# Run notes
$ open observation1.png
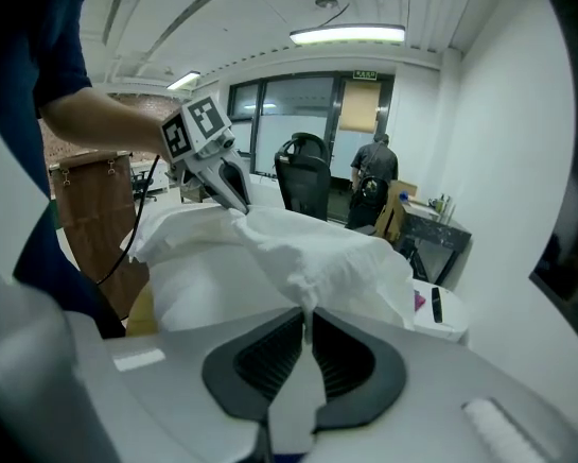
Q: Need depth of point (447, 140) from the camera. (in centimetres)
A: 113.9
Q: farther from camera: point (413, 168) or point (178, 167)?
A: point (413, 168)
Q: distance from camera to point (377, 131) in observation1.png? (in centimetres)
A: 200.8
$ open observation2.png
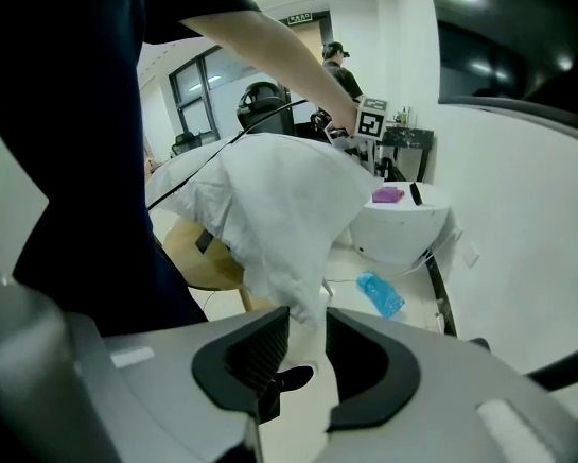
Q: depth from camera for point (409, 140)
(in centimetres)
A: 87.0
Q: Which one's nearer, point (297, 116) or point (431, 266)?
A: point (431, 266)
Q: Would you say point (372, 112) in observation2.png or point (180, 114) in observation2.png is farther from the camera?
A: point (180, 114) in observation2.png
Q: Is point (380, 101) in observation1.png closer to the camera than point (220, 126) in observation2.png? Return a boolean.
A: True
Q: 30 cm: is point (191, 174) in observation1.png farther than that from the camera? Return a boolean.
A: False
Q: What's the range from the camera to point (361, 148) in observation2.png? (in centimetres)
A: 34.3
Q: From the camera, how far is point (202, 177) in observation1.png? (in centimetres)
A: 22.7
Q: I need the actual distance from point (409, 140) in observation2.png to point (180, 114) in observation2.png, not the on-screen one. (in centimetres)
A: 447.3
